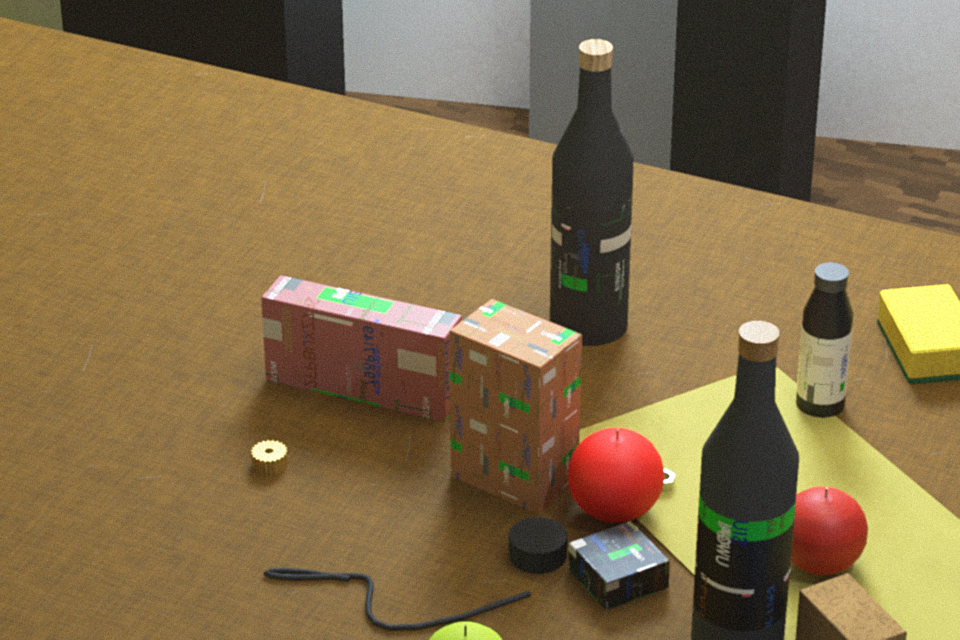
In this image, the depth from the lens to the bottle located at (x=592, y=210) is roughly 2.37m.
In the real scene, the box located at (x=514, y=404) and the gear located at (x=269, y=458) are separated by 0.24m, point to point.
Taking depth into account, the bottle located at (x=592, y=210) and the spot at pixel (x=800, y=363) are 0.24m apart.
